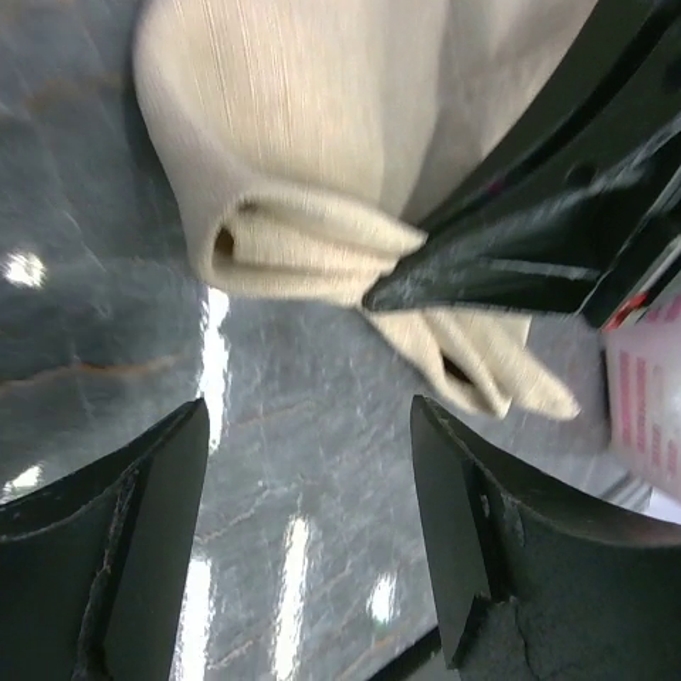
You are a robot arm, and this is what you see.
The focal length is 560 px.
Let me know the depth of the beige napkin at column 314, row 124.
174 millimetres.
